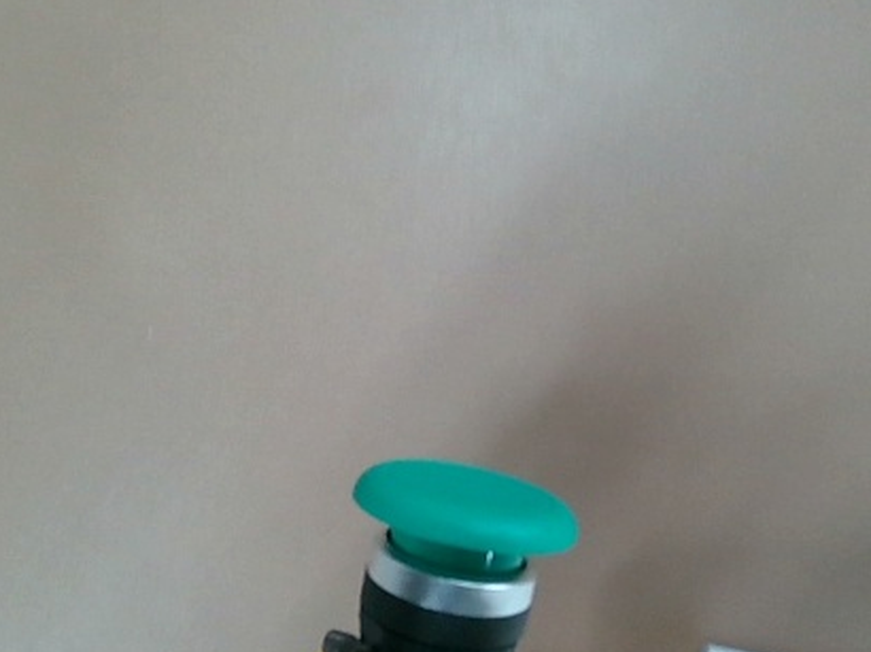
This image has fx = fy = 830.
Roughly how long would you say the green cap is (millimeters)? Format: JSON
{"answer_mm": 39}
